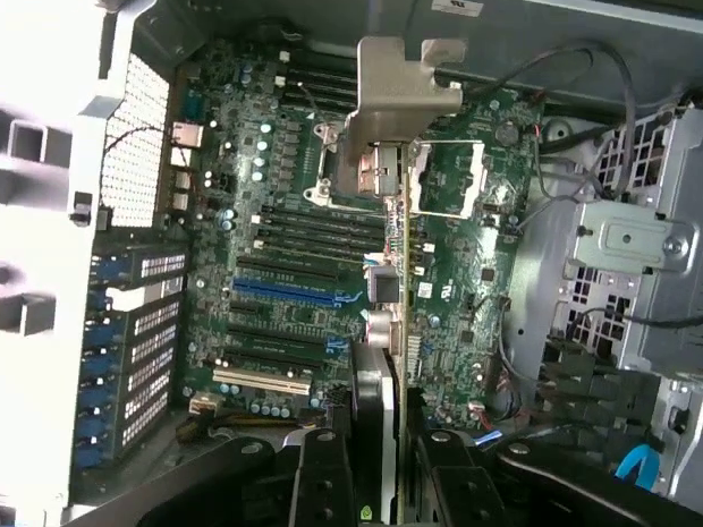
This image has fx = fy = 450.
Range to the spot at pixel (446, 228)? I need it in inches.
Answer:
Around 15.5in.
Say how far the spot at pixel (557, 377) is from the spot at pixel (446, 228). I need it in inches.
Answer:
Close to 5.9in.
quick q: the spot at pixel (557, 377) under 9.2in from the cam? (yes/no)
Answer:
no
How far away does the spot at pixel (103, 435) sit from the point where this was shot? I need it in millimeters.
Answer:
I'd say 291mm.
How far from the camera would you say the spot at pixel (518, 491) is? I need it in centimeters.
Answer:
Around 9.5cm.
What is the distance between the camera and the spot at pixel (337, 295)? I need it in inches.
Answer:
Depth: 15.4in.
